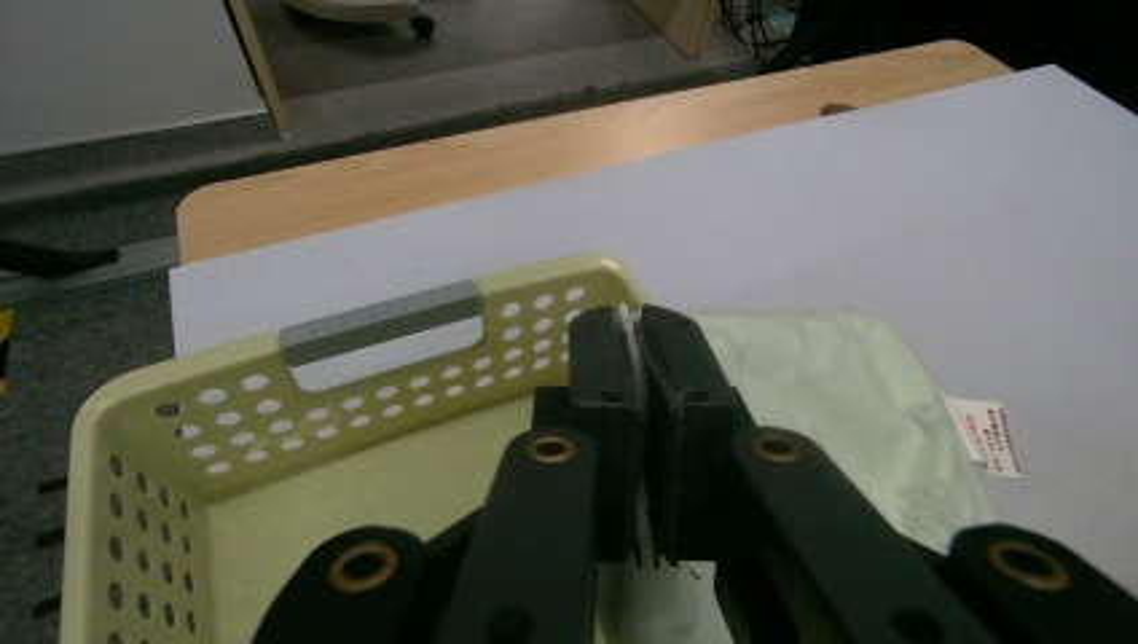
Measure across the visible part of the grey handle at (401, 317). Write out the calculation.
True size ≈ 7.8 cm
Edge pixels: (282, 349), (480, 297)
Size in the image = √((480 − 282)² + (349 − 297)²) = 205 px
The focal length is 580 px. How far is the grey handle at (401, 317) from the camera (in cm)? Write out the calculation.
Distance from the camera = focal length × true size / size in the image = 580 × 7.8 / 205 = 22.1 cm
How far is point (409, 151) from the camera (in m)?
0.447
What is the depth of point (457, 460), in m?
0.282
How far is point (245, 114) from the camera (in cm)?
124.8
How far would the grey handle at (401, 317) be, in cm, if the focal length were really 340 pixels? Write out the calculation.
Distance from the camera = focal length × true size / size in the image = 340 × 7.8 / 205 = 12.9 cm
